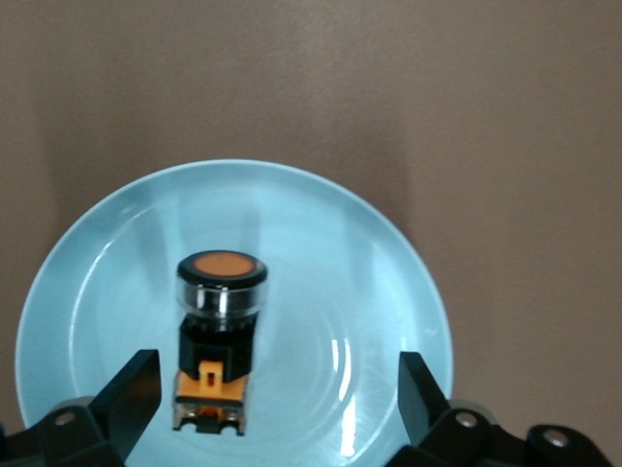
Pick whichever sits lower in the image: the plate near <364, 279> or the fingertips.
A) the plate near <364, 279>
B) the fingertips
B
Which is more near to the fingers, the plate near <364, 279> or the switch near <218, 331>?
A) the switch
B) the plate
A
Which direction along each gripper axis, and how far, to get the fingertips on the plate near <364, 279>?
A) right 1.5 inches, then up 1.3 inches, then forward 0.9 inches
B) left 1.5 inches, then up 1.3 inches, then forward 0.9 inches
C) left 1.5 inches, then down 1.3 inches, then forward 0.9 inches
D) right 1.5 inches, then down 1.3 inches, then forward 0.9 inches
A
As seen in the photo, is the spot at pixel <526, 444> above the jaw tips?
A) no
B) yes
A
